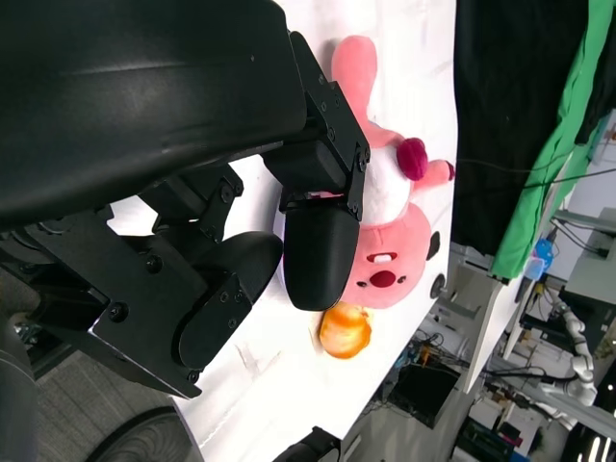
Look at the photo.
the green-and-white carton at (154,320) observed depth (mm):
Green-and-white carton not found.
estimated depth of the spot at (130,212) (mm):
239
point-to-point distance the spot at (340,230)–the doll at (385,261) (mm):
197
